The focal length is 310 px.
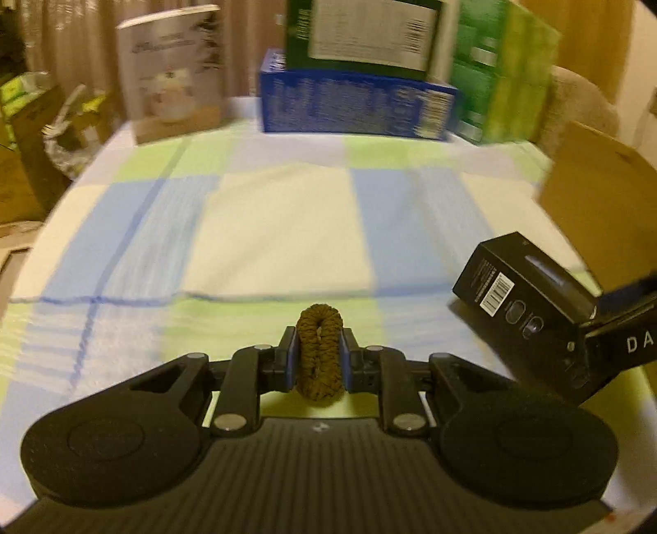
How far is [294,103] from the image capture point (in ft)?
1.194

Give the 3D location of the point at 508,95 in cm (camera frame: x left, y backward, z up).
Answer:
(-31.5, -39.0, 27.8)

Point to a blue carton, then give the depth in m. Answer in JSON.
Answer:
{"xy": [353, 103], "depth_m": 0.371}

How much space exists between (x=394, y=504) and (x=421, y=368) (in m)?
0.060

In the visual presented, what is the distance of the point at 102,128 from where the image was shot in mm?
678

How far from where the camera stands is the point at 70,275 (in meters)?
0.205

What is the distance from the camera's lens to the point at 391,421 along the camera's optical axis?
61 millimetres

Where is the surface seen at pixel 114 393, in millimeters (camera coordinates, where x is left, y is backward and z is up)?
(53, -60, -34)

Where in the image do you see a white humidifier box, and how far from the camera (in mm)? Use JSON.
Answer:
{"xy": [172, 74], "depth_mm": 310}

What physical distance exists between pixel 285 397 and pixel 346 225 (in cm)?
15.9

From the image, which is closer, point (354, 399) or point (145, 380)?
point (145, 380)

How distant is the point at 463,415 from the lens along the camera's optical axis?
0.059 m

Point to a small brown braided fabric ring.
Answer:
(319, 353)

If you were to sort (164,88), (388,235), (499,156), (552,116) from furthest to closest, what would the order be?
(552,116) > (499,156) > (164,88) > (388,235)

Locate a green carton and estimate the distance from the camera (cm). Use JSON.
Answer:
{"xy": [505, 70], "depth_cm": 35.0}

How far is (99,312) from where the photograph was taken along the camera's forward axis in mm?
187

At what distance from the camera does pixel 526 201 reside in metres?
0.338

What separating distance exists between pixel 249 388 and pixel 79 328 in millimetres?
190

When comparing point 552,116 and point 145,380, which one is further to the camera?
point 552,116

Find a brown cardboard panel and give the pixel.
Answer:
[608, 214]

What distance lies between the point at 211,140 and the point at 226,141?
2.3cm

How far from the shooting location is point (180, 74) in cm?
31.6
